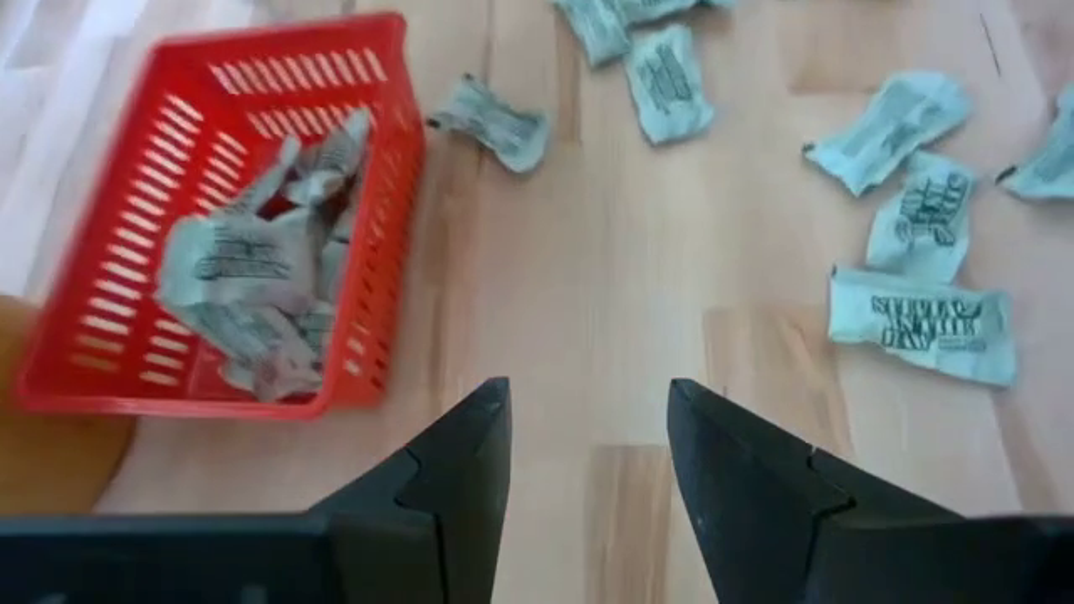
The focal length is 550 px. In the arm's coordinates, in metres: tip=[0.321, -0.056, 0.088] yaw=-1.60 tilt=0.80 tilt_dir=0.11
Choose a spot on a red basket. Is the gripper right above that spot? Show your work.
Red basket: pixel (244, 86)
Going straight down, the gripper lands at: (606, 468)
Gap right in the image ≈ -0.146 m
Gap up in the image ≈ 0.155 m
Image right, in the arm's axes = (cos(yaw), sin(yaw)) = (cos(-1.60), sin(-1.60)) = (-0.029, -1.000)
Image up, in the arm's axes = (-sin(yaw), cos(yaw)) = (1.000, -0.029)
Move = gap right * image right + gap up * image up = -0.146 * (-0.029, -1.000) + 0.155 * (1.000, -0.029) = (0.159, 0.142) m
New position = tip + move = (0.321, -0.056) + (0.159, 0.142) = (0.480, 0.086) m
Distance to move = sqrt(0.159^2 + 0.142^2) = 0.213 m
Lined up (within 0.02 m)? 0.213 >= 0.02, so no
